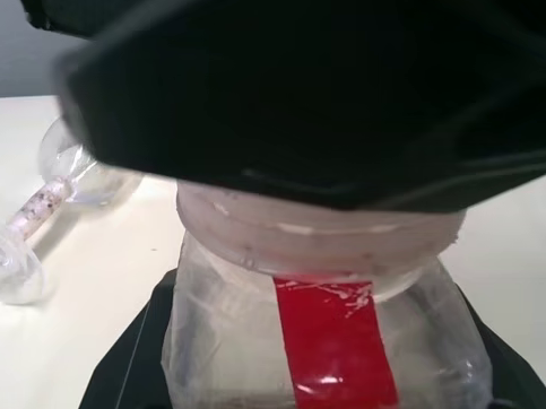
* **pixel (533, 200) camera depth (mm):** 303
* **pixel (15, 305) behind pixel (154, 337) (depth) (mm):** 187
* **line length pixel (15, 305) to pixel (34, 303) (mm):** 11
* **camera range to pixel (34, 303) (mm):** 253
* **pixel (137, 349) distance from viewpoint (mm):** 64
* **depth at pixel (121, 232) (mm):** 304
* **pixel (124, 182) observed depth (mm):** 325
